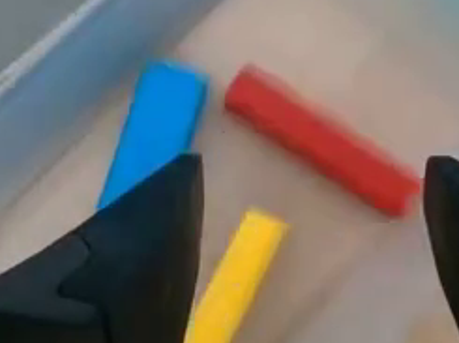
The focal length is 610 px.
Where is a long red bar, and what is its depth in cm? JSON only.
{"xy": [353, 162], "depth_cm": 22.6}
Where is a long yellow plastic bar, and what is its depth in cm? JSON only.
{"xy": [227, 297], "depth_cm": 20.8}
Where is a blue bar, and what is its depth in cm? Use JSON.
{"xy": [169, 92], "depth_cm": 22.1}
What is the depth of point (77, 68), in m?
0.20
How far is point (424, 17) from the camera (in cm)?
24.9
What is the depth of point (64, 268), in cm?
6.7
